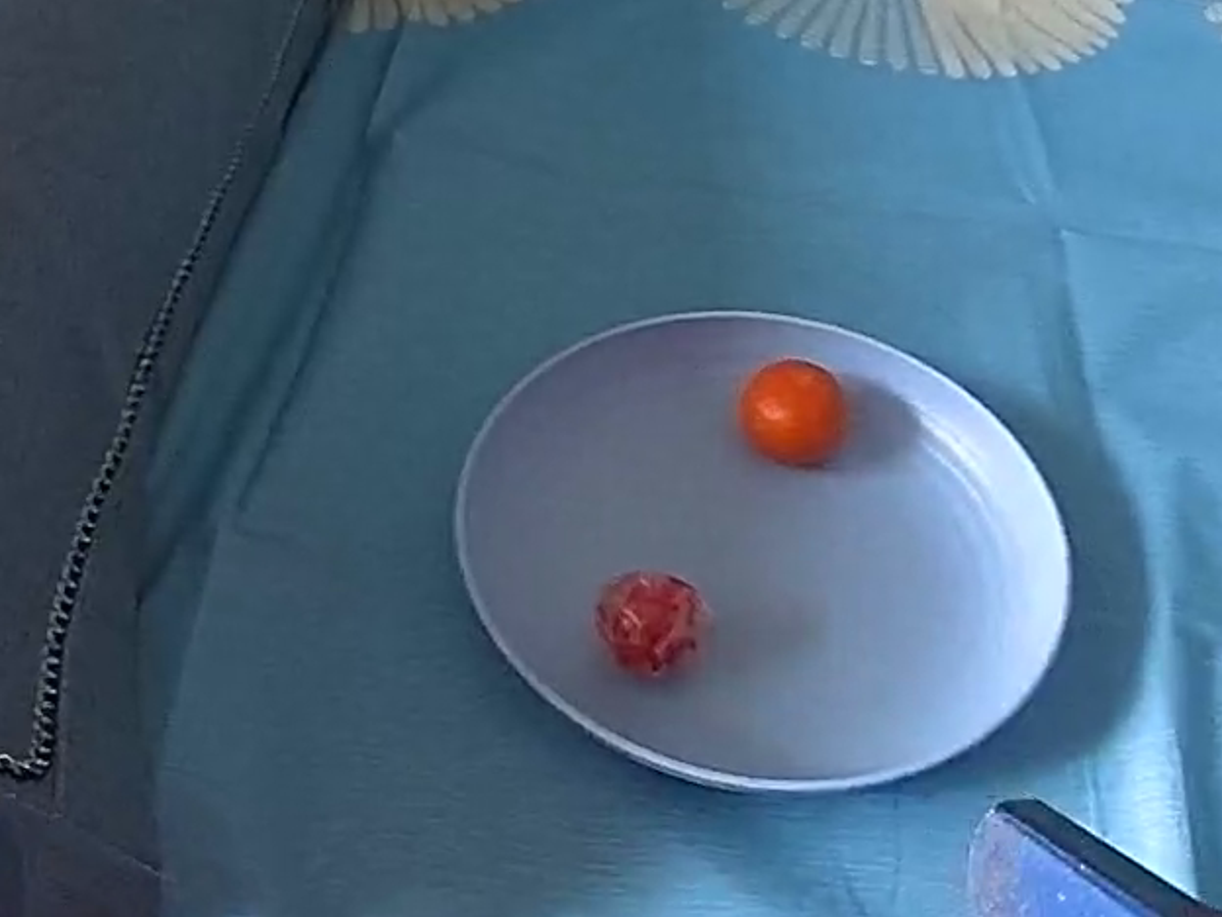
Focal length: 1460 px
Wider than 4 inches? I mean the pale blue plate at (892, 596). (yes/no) Yes.
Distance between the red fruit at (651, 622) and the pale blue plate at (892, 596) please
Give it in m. 0.087
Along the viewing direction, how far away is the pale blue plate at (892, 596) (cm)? 45.2
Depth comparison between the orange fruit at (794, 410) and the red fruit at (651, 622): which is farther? orange fruit
